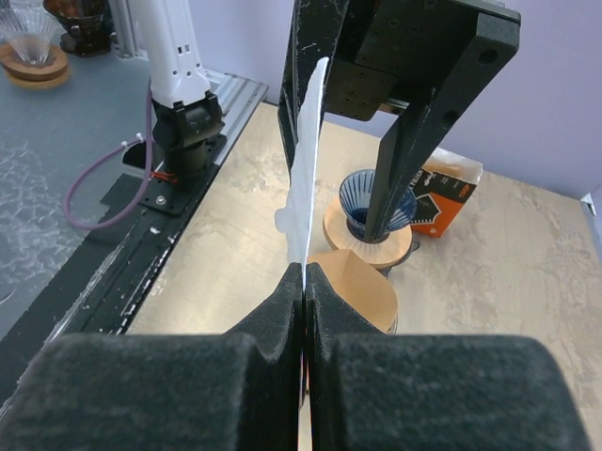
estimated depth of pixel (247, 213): 588 millimeters
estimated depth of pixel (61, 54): 678 millimeters
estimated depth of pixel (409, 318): 527 millimeters
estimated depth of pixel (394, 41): 172 millimeters
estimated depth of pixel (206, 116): 509 millimeters
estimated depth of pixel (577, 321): 577 millimeters
